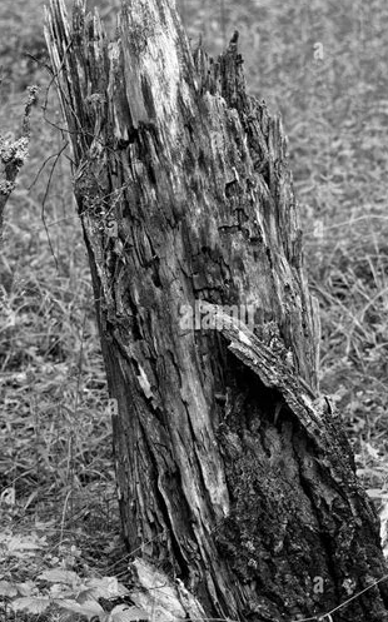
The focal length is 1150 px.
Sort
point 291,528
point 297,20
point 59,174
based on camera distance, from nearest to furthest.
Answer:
point 291,528, point 59,174, point 297,20

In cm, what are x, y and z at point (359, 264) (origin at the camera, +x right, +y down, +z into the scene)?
(87, -24, 603)

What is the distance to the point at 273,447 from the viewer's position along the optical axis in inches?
144

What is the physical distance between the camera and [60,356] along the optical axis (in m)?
5.62

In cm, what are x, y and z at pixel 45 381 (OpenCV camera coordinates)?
(-70, 33, 539)

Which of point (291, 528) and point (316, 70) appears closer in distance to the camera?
point (291, 528)

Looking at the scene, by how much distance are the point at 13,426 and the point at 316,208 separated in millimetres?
2250

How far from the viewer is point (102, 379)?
17.9 feet

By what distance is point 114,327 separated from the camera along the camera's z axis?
148 inches

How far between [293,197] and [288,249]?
19 cm

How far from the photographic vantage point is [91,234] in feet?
12.3

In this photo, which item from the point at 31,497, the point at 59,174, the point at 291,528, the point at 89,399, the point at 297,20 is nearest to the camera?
the point at 291,528

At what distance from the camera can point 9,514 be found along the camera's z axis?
447 centimetres

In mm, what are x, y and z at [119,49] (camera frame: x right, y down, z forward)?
(-240, -844, 3738)

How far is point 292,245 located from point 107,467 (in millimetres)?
1424

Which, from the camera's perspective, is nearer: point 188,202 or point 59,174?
point 188,202

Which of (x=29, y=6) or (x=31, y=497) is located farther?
(x=29, y=6)

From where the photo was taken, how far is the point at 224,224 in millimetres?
3688

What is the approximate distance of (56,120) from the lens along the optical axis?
23.2 feet

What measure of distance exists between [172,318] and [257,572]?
2.79 ft

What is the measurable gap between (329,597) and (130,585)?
70 cm

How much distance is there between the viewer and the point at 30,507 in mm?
4618

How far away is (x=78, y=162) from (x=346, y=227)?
2530mm
